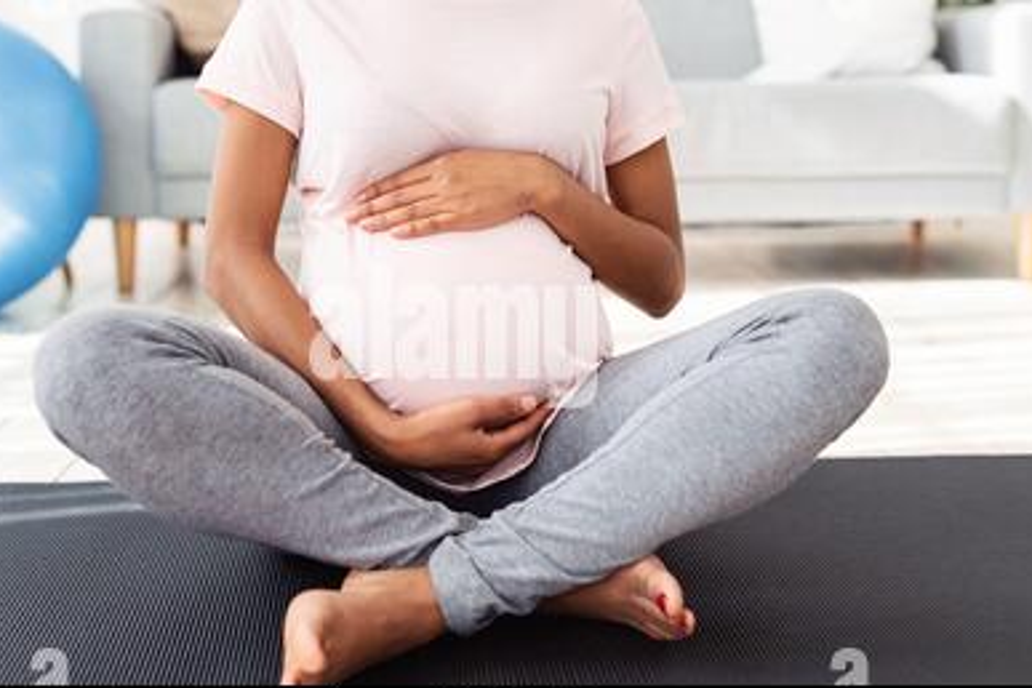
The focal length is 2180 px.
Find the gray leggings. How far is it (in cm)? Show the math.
Location: (486, 540)
Endpoints: (78, 452), (854, 420)
Span in pixels = √((854 − 78)² + (452 − 420)²) = 777 px
Physical span ≈ 71.0 cm
Distance = focal length × physical span / span in pixels = 2180 × 71.0 / 777 = 199.2 cm
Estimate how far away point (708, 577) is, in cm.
224.1
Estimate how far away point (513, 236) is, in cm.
217.1
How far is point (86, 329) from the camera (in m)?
2.006
